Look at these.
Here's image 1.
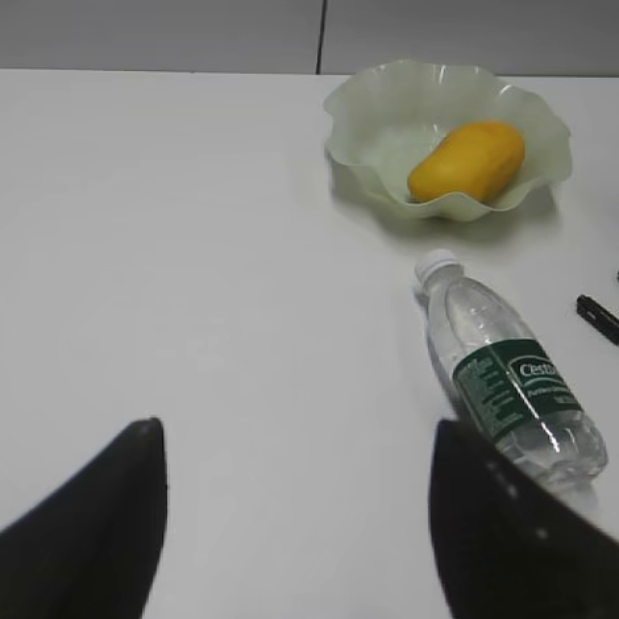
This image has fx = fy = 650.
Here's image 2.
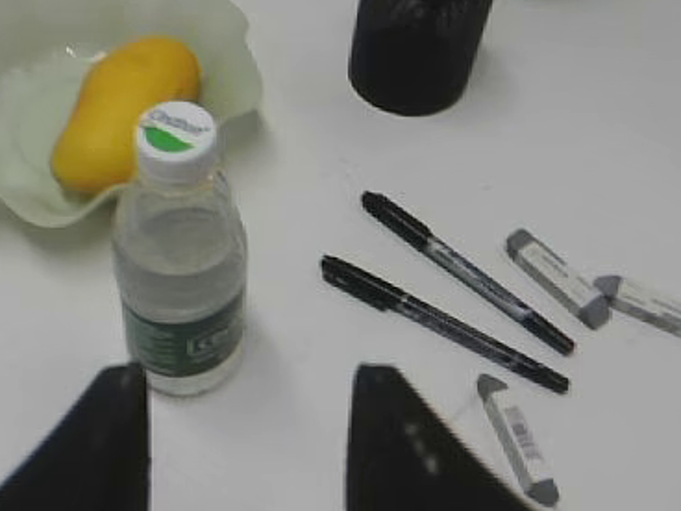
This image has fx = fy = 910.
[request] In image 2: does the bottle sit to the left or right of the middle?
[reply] left
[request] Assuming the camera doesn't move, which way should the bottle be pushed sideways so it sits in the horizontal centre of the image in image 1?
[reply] left
